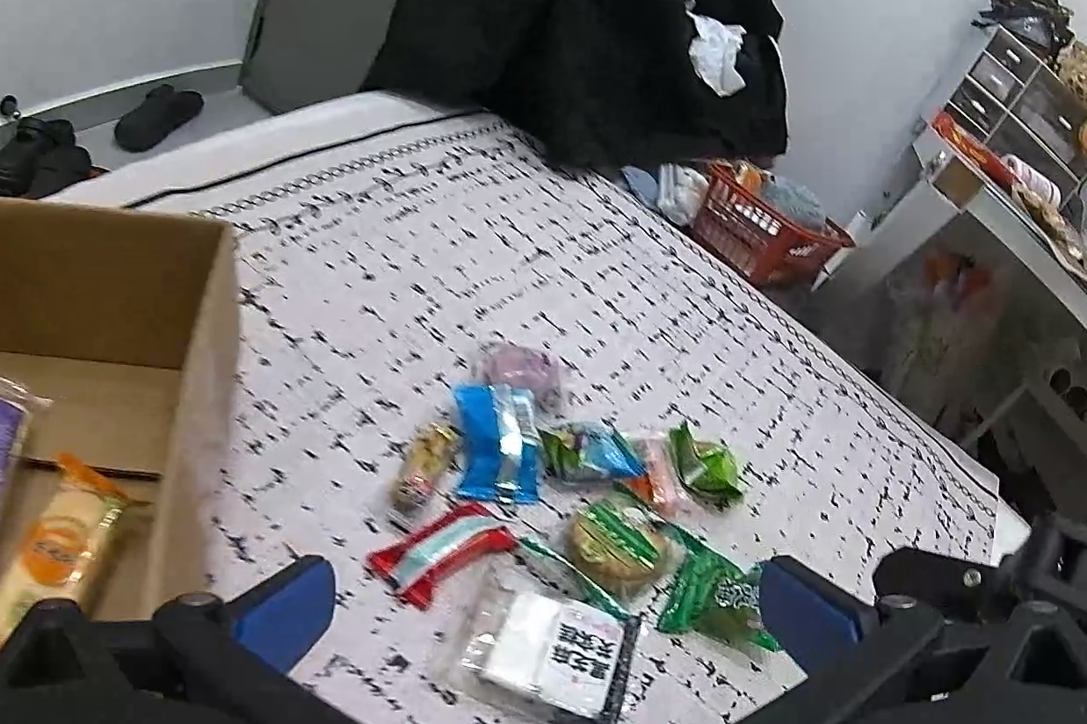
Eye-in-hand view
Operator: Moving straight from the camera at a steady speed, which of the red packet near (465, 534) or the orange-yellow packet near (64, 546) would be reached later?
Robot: the red packet
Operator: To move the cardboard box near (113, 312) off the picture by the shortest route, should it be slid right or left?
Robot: left
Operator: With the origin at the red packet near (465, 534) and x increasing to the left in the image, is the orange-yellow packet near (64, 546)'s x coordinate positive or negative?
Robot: positive
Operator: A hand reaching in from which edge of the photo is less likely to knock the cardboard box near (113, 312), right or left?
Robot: right
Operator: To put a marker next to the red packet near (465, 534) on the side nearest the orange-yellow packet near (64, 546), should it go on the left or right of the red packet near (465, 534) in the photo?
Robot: left
